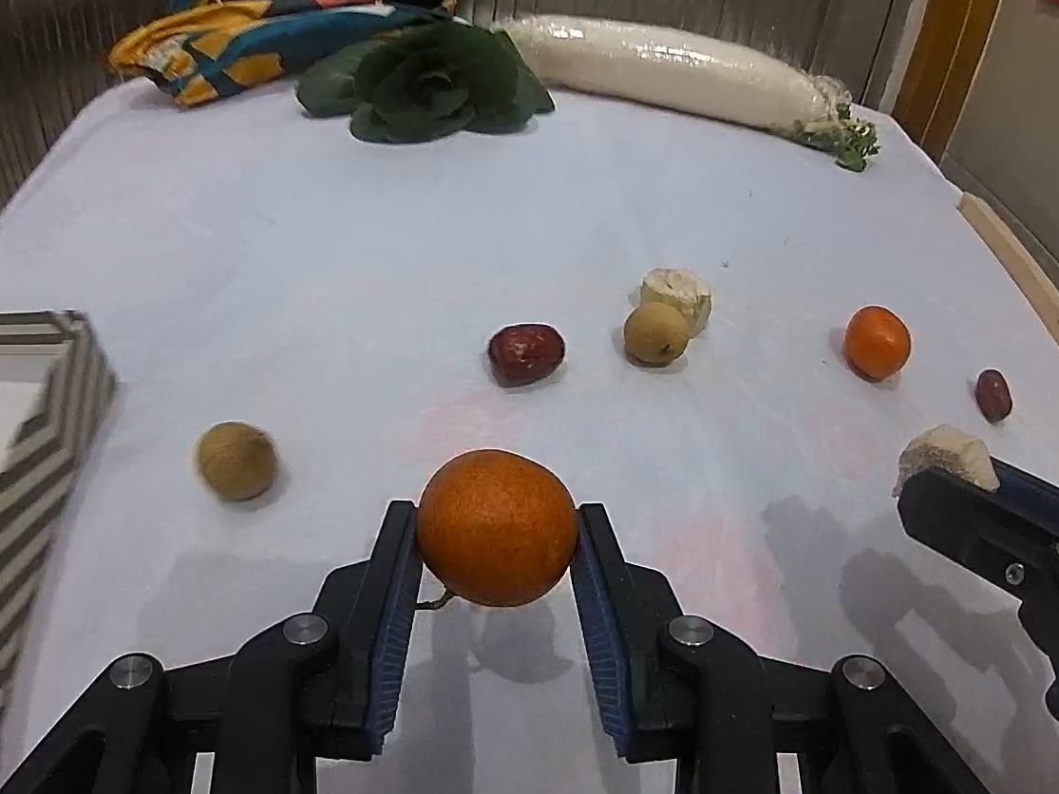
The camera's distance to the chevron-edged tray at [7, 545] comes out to 122 millimeters.
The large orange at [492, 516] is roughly 30 millimeters across.
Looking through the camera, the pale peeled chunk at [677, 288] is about 236 millimeters away.
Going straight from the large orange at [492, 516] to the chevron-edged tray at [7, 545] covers 145 millimeters.
